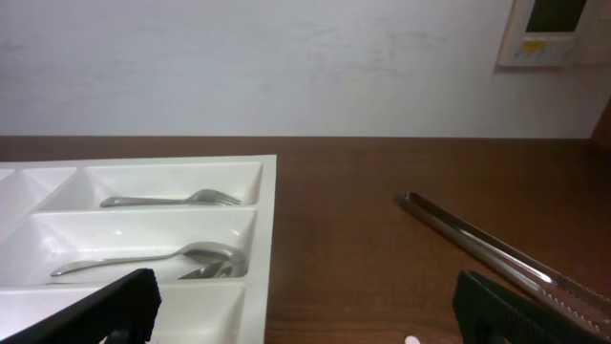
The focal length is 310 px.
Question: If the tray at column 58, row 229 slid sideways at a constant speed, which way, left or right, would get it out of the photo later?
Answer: right

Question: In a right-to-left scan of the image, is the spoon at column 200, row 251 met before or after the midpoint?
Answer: after

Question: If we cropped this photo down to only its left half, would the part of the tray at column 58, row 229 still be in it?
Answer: yes

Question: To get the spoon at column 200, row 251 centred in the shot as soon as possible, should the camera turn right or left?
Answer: left

